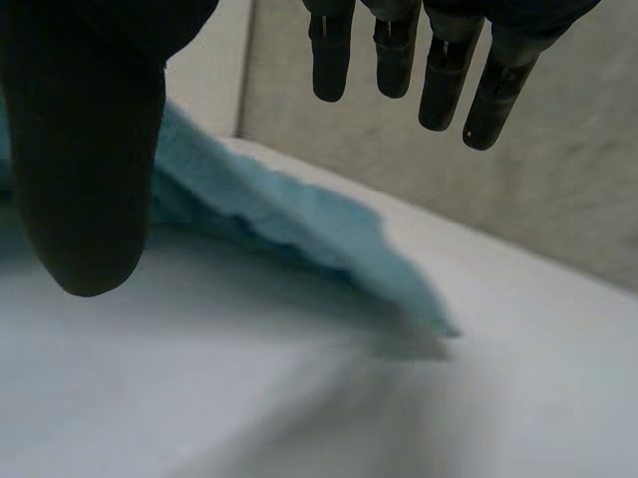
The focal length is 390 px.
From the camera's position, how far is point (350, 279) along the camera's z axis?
37.0cm

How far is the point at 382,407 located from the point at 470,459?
52 mm

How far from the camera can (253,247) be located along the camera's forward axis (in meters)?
0.393

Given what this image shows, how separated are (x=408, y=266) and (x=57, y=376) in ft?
1.067

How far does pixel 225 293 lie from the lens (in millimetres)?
302

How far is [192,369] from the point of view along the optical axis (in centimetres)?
23.1

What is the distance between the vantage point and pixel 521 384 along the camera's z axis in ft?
0.901

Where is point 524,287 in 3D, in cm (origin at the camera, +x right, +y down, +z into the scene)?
(23.8, 5.9, 44.4)

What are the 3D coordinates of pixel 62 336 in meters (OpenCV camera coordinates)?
(-0.155, 0.062, 0.238)

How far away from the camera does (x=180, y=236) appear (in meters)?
0.371

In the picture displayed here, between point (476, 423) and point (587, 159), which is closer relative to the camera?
point (476, 423)

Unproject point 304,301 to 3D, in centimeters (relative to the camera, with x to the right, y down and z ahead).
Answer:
(-0.9, 5.3, 31.6)

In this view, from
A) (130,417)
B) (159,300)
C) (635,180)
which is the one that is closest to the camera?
(130,417)

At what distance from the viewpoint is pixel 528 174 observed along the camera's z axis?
55.1 centimetres

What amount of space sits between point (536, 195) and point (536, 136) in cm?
8.1

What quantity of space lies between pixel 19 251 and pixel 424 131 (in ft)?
1.833

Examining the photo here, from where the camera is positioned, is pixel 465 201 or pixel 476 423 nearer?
pixel 476 423

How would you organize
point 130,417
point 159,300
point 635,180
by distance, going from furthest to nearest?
1. point 635,180
2. point 159,300
3. point 130,417

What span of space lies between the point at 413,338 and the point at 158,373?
18.3cm

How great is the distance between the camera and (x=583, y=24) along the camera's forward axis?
1.582 ft

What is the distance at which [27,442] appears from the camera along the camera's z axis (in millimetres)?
179

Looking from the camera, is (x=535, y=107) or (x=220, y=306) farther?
(x=535, y=107)

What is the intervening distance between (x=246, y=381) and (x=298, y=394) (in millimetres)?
31
